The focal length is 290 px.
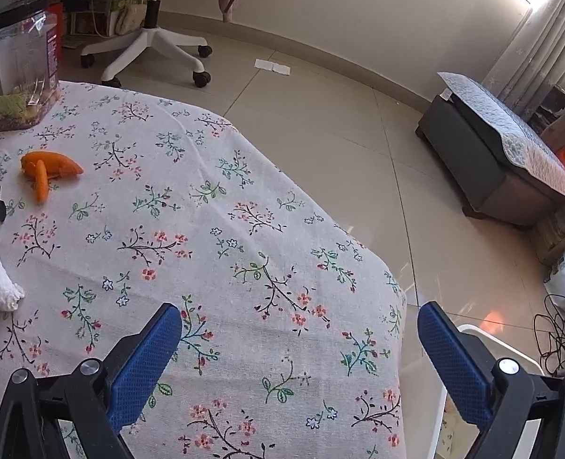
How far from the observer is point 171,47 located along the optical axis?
0.82m

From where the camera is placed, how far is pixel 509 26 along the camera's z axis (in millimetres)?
929

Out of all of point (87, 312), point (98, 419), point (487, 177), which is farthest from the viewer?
point (487, 177)

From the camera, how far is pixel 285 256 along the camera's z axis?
24.4 cm

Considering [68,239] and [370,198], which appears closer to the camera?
[68,239]

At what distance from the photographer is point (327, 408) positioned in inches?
6.43

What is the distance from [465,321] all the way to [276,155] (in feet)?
2.17

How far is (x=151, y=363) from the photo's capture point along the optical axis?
0.08 m

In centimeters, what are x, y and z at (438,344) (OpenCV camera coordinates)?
(5.4, 4.1, 8.6)

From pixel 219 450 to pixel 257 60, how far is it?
140.7 cm

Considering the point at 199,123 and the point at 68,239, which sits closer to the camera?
the point at 68,239

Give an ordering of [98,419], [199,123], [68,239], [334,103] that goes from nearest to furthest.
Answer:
[98,419] → [68,239] → [199,123] → [334,103]

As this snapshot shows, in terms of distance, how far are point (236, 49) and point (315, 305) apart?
140.6cm

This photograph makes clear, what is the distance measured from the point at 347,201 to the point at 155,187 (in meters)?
0.56

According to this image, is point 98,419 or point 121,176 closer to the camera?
point 98,419

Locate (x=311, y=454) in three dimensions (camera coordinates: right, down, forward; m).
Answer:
(0.015, 0.140, 0.141)

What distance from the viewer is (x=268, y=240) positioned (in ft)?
0.83

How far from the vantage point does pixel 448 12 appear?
3.329 ft

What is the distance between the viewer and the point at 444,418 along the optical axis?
32.8 centimetres

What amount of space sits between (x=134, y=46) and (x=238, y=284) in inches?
38.58

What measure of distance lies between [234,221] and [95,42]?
1.45m

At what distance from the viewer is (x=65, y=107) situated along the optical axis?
0.917 ft

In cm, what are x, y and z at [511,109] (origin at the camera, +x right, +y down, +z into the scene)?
(120.6, -64.0, 108.5)
